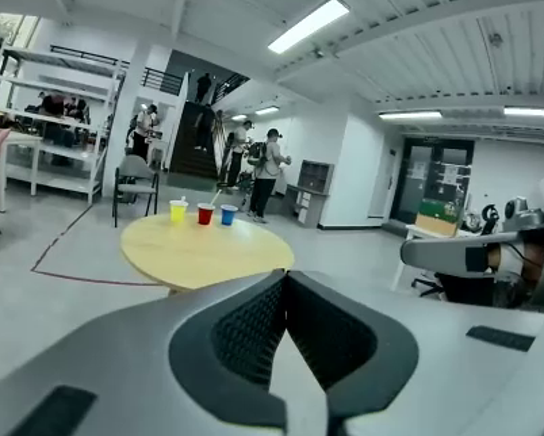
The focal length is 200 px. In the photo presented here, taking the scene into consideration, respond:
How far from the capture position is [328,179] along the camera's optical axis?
391.6 centimetres

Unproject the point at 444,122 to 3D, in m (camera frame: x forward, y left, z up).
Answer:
(3.274, -3.794, 1.918)

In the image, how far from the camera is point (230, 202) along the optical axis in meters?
4.083

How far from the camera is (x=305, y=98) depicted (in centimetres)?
395.3

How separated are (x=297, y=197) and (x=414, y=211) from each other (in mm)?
3388

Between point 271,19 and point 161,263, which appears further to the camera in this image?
point 271,19

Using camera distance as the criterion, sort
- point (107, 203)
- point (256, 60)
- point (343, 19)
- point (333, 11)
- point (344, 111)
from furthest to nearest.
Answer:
point (344, 111) → point (256, 60) → point (107, 203) → point (343, 19) → point (333, 11)

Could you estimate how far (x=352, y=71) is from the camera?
2.677 metres

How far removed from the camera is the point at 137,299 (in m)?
1.258

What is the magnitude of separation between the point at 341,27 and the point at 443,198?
15.541 feet

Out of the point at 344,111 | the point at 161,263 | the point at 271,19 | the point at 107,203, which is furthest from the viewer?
the point at 344,111

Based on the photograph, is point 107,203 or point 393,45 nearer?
point 393,45

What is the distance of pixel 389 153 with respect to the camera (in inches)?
185.19

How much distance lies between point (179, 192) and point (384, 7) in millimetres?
4099

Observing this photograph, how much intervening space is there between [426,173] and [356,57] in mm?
3886

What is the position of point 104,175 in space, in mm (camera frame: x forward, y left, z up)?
(2690, 2638, 552)

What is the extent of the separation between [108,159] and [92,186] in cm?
59.2

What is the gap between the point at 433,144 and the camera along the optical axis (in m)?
4.314

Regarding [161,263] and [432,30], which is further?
[432,30]

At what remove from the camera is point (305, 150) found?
4.564 meters

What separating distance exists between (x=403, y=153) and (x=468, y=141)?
180.8 cm

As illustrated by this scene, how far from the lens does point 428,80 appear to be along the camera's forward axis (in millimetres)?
2277

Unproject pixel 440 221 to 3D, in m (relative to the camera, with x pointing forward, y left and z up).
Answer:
(1.549, -1.520, -0.095)
